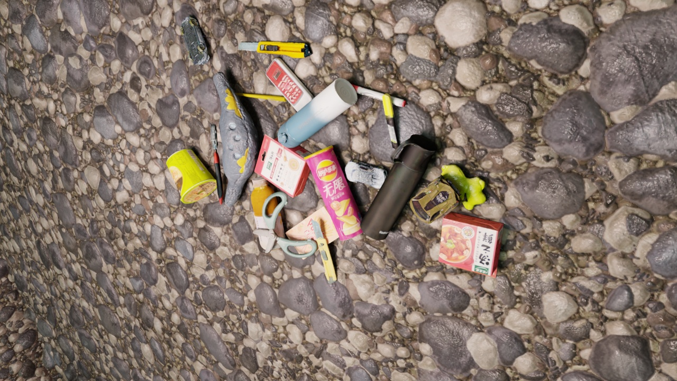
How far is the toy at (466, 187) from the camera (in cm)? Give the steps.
Edge pixels: (442, 165), (473, 209)
Real size: about 10.6 cm
Apparent size = sqrt((473 - 442)^2 + (209 - 165)^2) = 54 px
Focal length: about 490 px
Distance = focal length * real size / apparent size = 490 * 10.6 / 54 = 96.2 cm
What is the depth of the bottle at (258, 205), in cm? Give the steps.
Edge pixels: (258, 176), (271, 249)
Real size: about 19.3 cm
Apparent size = sqrt((271 - 258)^2 + (249 - 176)^2) = 74 px
Distance = focal length * real size / apparent size = 490 * 19.3 / 74 = 127.8 cm
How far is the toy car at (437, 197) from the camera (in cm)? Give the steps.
Edge pixels: (415, 215), (454, 186)
Real size: about 9.9 cm
Apparent size = sqrt((454 - 415)^2 + (215 - 186)^2) = 49 px
Distance = focal length * real size / apparent size = 490 * 9.9 / 49 = 99.0 cm
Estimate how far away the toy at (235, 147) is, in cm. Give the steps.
Edge pixels: (220, 72), (232, 205)
Real size: about 33.7 cm
Apparent size = sqrt((232 - 220)^2 + (205 - 72)^2) = 134 px
Distance = focal length * real size / apparent size = 490 * 33.7 / 134 = 123.2 cm
